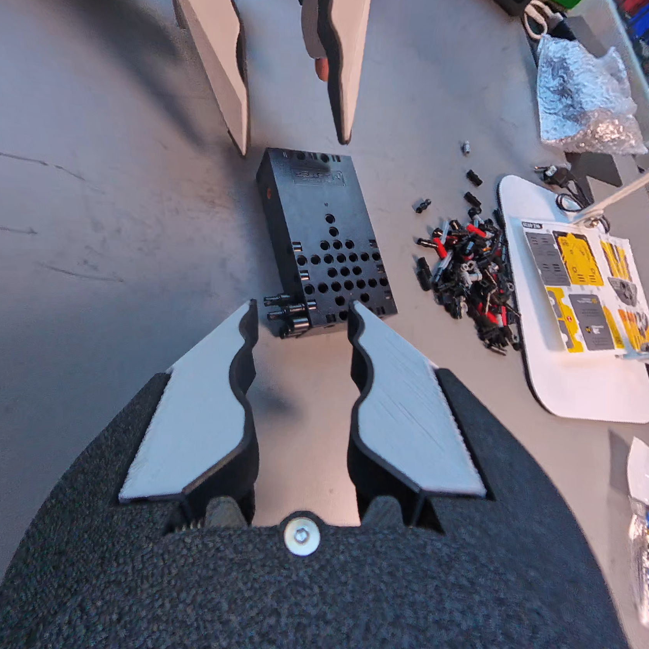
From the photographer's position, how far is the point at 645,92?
312.9 centimetres

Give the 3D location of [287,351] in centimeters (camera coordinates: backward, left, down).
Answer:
(-17.2, 2.2, 1.5)

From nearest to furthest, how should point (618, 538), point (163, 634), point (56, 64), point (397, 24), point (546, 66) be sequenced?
point (163, 634)
point (56, 64)
point (618, 538)
point (397, 24)
point (546, 66)

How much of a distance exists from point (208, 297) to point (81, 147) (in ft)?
0.323

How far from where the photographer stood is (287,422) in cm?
16.0

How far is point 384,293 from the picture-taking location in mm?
182

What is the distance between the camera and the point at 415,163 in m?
0.267

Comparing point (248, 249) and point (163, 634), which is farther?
point (248, 249)

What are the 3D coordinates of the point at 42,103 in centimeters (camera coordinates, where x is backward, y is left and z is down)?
(-15.2, 14.2, -11.0)

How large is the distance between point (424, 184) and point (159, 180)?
0.199m

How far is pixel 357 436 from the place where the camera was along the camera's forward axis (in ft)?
0.241

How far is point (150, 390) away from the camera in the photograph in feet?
0.272

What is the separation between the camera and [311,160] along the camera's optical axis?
0.185 m

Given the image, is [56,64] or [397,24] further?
[397,24]

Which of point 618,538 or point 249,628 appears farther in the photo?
point 618,538

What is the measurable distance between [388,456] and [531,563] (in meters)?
0.028

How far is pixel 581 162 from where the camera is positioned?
40.2 cm

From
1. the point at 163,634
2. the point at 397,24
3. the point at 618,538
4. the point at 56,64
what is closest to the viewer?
the point at 163,634

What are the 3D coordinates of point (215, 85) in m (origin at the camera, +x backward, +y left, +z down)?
(-0.149, 0.052, -0.113)

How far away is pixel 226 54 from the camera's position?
0.469 feet

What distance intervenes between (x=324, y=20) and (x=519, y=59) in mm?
388

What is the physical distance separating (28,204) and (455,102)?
1.172 ft
